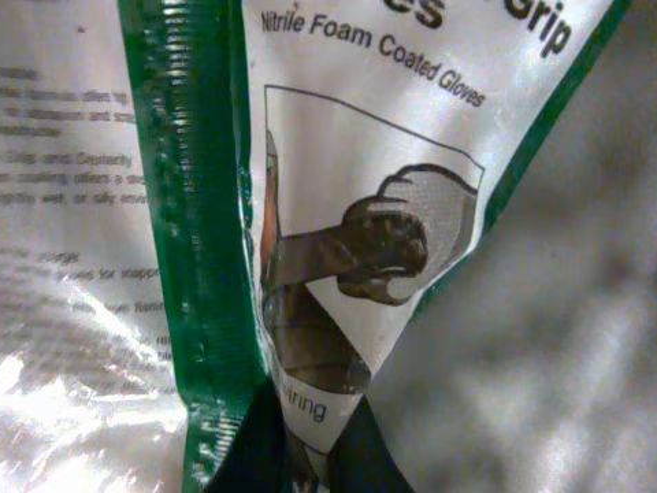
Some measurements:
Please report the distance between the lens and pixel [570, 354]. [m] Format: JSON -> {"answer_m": 0.11}
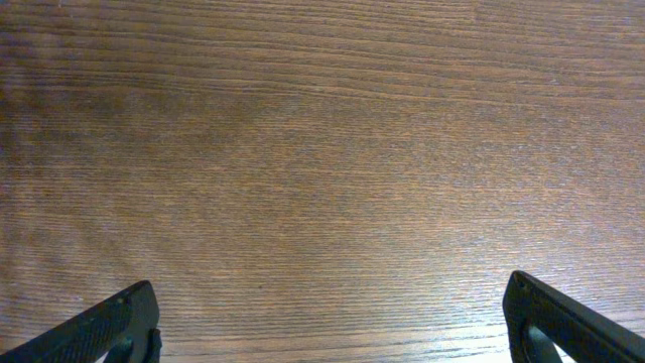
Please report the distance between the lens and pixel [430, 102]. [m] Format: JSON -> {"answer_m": 0.20}
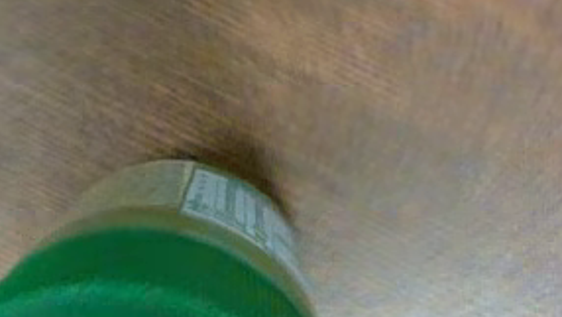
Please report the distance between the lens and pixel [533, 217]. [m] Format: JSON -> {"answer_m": 0.17}
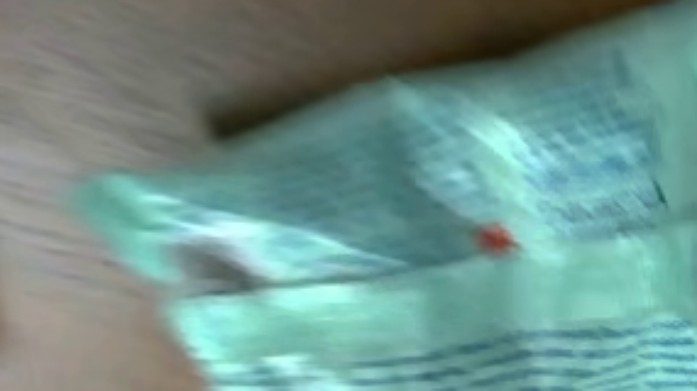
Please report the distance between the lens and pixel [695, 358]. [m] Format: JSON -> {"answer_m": 0.11}
